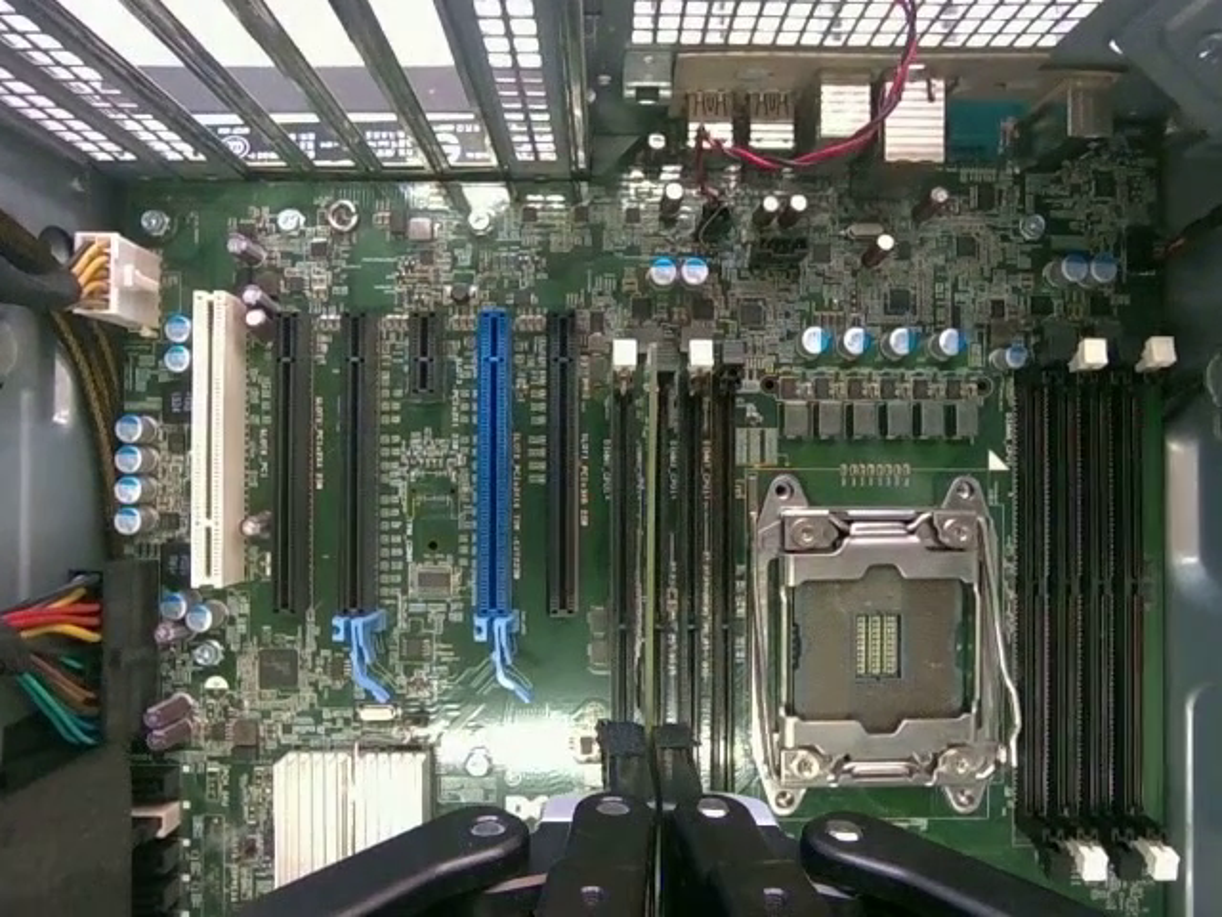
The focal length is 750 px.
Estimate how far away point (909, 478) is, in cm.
23.2
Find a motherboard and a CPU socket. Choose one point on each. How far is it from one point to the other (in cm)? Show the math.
Motherboard: at (778, 467), depth ≈ 23.2 cm
CPU socket: at (875, 660), depth ≈ 22.9 cm
Offset in the image plane ≈ 6.6 cm
Depth offset = 23.2 − 22.9 = 0.3 cm
Total distance = √(offset in the image plane² + depth offset²) = √(6.6² + 0.3²) = 6.6 cm
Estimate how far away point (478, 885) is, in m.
0.084
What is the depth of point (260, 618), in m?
0.230
